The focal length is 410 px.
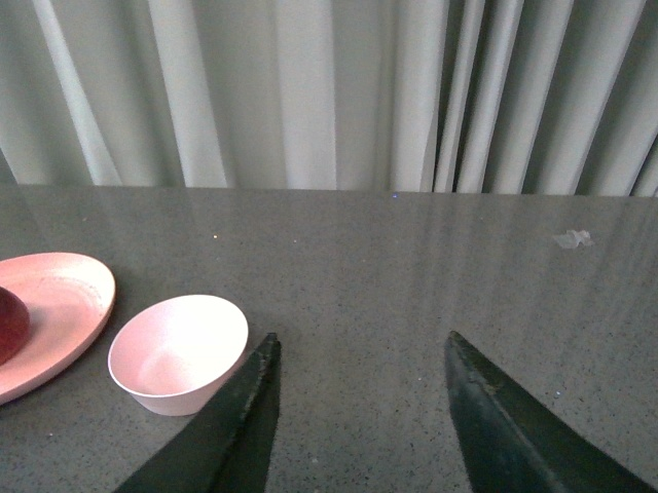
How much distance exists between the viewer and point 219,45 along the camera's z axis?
615 millimetres

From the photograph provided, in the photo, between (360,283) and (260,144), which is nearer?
(360,283)

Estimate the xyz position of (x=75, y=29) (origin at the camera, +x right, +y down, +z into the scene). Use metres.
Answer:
(-0.366, -0.321, 0.585)

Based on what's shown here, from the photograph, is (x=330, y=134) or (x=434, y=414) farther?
(x=330, y=134)

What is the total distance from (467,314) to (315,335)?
170 mm

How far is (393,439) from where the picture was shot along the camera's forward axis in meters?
0.329

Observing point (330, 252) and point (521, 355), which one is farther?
point (330, 252)

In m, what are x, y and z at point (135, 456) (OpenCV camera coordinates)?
(-0.152, 0.161, 0.317)

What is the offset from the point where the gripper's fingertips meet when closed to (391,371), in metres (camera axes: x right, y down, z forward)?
(0.050, 0.091, 0.286)

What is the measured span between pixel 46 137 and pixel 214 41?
0.371 m

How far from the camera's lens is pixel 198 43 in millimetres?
596

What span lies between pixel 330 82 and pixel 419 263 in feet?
0.994

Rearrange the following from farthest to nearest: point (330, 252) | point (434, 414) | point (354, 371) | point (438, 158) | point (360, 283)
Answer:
point (438, 158) → point (330, 252) → point (360, 283) → point (354, 371) → point (434, 414)

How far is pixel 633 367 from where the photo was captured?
0.388 meters

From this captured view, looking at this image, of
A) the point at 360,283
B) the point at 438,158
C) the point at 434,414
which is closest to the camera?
the point at 434,414

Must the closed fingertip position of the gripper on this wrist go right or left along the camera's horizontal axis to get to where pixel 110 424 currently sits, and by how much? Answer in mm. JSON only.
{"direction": "left", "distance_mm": 192}

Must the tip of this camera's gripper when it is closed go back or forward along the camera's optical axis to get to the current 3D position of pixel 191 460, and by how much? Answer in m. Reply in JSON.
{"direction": "back", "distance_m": 0.039}

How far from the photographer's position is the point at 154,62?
636mm

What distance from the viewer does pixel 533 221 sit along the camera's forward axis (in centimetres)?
63.1

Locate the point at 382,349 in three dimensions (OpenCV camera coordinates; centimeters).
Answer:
(5.4, 9.8, 41.0)

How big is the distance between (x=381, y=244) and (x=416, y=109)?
0.228 m

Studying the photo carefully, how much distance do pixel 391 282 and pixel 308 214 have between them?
21.2cm

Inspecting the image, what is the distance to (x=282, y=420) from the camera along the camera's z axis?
0.343 meters

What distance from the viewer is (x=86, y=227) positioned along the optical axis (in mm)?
622

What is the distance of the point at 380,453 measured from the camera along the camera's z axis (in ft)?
1.046

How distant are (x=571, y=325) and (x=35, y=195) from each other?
0.851 metres

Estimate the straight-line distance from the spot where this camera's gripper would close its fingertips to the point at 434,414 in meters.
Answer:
0.285
